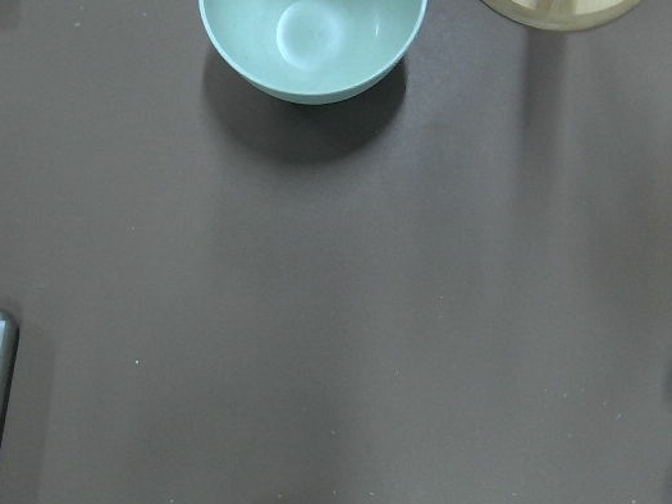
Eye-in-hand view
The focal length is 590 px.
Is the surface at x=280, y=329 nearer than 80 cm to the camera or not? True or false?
true
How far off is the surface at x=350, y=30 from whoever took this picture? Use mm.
roughly 396 mm
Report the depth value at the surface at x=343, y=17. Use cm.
roughly 39.8 cm
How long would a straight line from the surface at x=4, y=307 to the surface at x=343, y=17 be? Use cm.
roughly 29.1 cm
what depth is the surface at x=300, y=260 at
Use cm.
roughly 37.8 cm
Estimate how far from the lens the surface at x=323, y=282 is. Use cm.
roughly 37.5 cm
